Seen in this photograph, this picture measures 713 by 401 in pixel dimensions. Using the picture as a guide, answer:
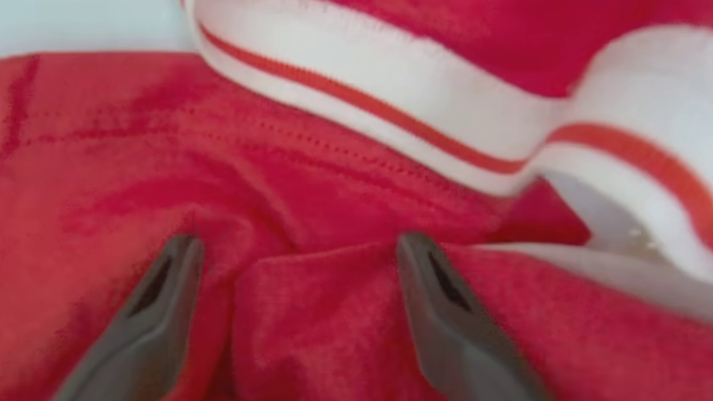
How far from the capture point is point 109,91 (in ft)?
0.33

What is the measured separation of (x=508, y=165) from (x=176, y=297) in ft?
0.23

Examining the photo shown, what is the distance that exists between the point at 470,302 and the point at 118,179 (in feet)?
0.25

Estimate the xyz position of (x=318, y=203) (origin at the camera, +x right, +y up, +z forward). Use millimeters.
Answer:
(-8, -1, 104)

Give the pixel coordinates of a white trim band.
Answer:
[410, 88]

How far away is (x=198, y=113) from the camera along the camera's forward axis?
0.338 feet

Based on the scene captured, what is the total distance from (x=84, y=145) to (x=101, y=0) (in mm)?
32

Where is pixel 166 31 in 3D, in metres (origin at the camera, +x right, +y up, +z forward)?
(-0.042, 0.037, 0.102)

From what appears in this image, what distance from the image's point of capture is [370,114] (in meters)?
0.10

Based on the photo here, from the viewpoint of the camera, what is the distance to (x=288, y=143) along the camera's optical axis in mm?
104

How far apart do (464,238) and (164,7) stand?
0.266ft

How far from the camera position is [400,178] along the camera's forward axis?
10.4 cm

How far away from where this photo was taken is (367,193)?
4.10 inches

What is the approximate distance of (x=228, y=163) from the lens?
0.10 metres

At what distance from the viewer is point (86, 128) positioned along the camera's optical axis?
101mm
